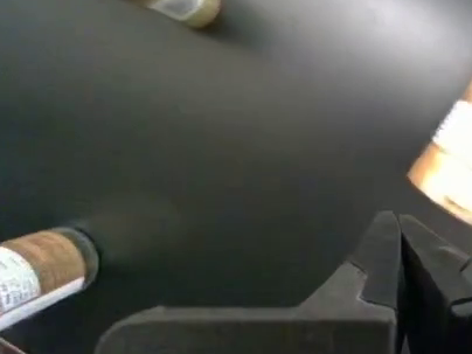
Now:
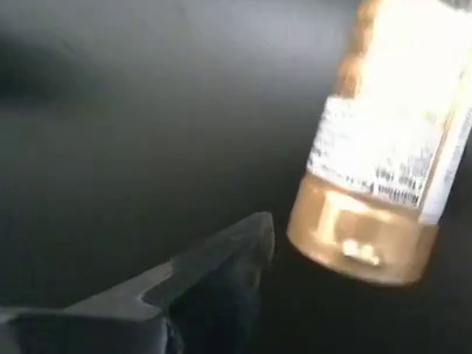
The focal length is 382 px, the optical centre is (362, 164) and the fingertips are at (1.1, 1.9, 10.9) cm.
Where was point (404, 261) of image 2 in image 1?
out of view
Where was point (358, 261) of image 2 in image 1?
[454, 203]
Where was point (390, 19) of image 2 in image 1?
out of view
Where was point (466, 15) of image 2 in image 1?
out of view
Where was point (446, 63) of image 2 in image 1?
out of view
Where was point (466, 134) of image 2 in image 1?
out of view
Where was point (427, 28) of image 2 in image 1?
out of view
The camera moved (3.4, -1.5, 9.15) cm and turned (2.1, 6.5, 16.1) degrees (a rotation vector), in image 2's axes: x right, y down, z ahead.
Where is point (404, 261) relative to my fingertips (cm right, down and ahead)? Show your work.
Same point in image 1: out of view, so can't triangulate
Depth ≈ 13.7 cm
Right of the camera = (x - centre x) * depth / focal length = (404 - 362) * 13.7 / 382 = 1.5 cm
Down from the camera = (y - centre y) * depth / focal length = (261 - 164) * 13.7 / 382 = 3.5 cm
Offset = (right, down, depth) - fingertips = (1.5, 3.5, 13.7) - (1.1, 1.9, 10.9) = (0.4, 1.6, 2.8) cm
Between the fingers? no
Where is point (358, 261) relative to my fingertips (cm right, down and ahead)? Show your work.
Same point in image 1: (454, 203)
Lens distortion: small
With the camera's turn undone = (454, 203) rotated by (-2.1, -6.5, -16.1) degrees = (419, 195)
Shift in y = 195 - 261 = -66 px
Pixels from centre = 195 - 164 = 31 px
Depth = (focal length * move down - pixels from centre * move ahead) / shift = (382 * (-1.5) - 31 * 9.15) / (-66) = (-573 - 283.65) / (-66) = -856.65 / (-66) = 13.0 cm
Right of the camera = (x - centre x) * depth / focal length = (358 - 362) * 13.0 / 382 = -0.1 cm
Down from the camera = (y - centre y) * depth / focal length = (261 - 164) * 13.0 / 382 = 3.3 cm
Offset = (right, down, depth) - fingertips = (-0.1, 3.3, 13.0) - (1.1, 1.9, 10.9) = (-1.2, 1.4, 2.1) cm
Between the fingers? no
